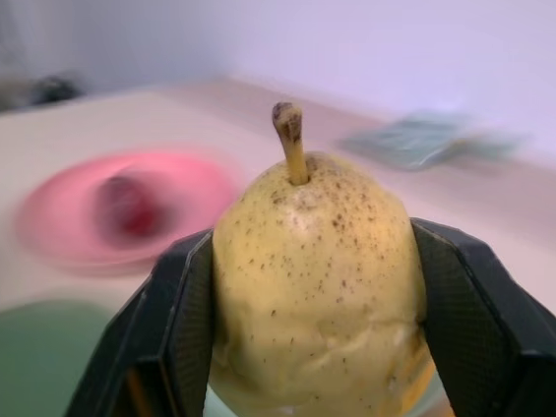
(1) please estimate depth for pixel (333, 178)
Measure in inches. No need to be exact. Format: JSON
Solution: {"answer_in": 3}
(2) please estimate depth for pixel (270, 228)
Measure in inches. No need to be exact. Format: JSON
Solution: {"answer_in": 3}
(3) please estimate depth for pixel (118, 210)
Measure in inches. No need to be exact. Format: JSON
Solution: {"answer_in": 12}
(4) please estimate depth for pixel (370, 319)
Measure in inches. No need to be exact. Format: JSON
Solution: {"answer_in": 3}
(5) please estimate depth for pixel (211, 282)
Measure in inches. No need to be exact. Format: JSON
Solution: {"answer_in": 3}
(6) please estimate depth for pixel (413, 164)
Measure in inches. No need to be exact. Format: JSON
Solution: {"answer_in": 18}
